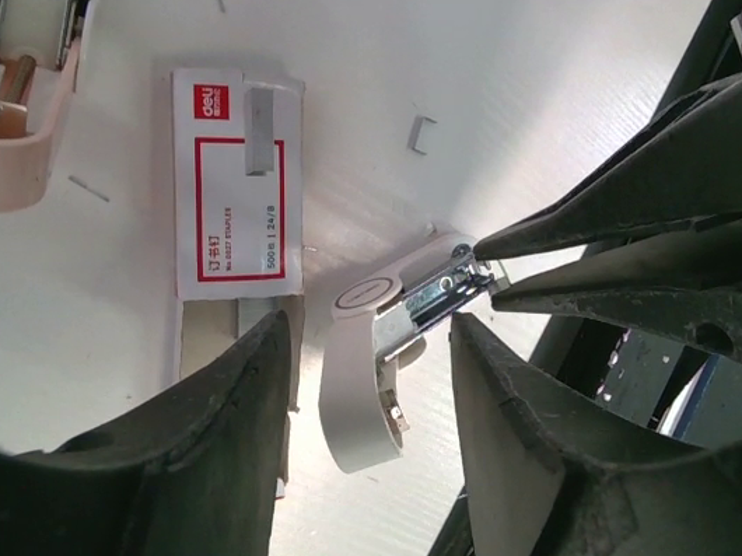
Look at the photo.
- am i left of the small white stapler at pixel (437,286)
Write 1 for yes and 0 for no.
- 1
- Given the gripper's current pointing direction, how far ahead of the fingertips is the small white stapler at pixel (437,286)? Answer in a sentence.
- I'd say 42 mm.
